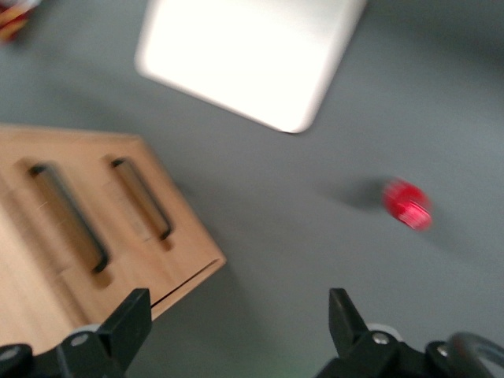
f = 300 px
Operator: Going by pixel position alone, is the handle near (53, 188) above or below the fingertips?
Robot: above
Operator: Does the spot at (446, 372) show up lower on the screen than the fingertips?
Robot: yes
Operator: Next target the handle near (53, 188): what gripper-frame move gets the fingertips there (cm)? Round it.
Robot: 26 cm left, 2 cm up and 24 cm forward
